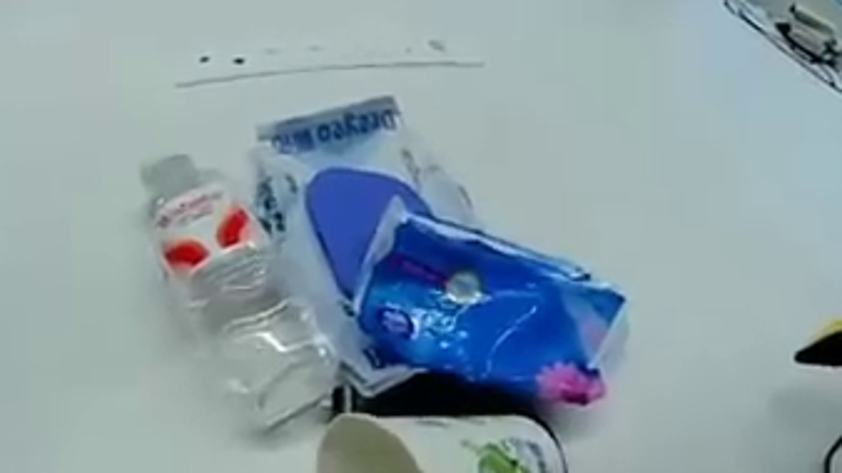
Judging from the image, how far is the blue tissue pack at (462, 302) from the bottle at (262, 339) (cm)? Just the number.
10.0
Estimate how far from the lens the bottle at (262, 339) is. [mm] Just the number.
222
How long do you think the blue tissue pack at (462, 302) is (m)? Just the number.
0.128
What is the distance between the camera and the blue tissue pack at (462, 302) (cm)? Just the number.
26.5
